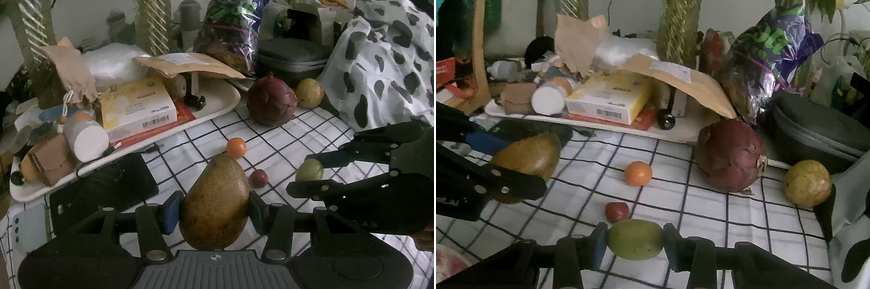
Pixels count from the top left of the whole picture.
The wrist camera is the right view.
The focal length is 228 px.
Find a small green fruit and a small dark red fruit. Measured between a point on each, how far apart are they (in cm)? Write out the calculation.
Small green fruit: pixel (636, 240), depth ≈ 12.8 cm
Small dark red fruit: pixel (617, 211), depth ≈ 20.3 cm
Gap across the image ≈ 1.7 cm
Depth gap = 20.3 - 12.8 = 7.5 cm
Straight-line distance = √(gap across the image² + depth gap²) = √(1.7² + 7.5²) = 7.7 cm
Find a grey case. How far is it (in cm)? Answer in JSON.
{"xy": [820, 132], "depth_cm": 20.2}
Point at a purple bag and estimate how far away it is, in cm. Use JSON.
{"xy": [775, 53], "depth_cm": 24.1}
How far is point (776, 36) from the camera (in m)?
0.23
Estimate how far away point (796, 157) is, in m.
0.23
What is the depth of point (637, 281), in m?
0.17
